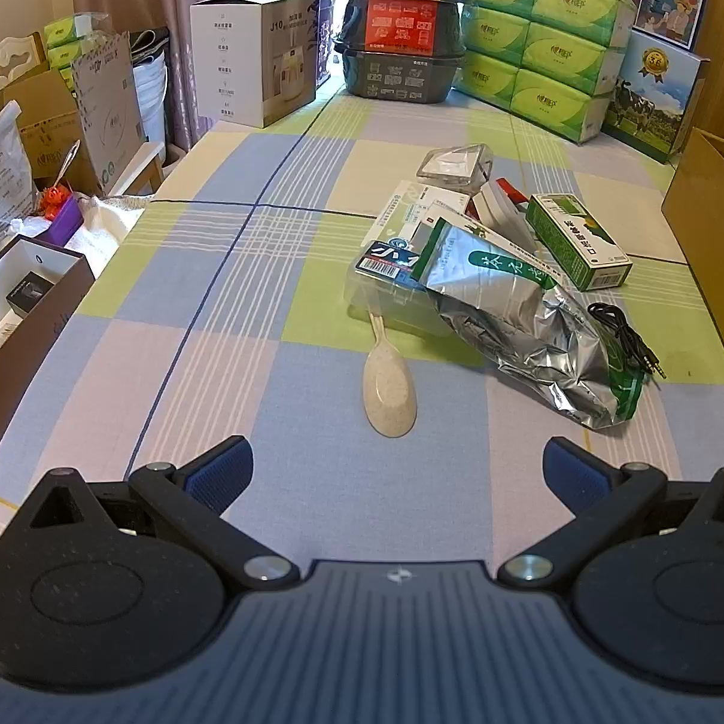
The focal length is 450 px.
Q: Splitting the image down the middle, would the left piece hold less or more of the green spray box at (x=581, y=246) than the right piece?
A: less
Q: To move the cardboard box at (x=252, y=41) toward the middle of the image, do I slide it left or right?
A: right
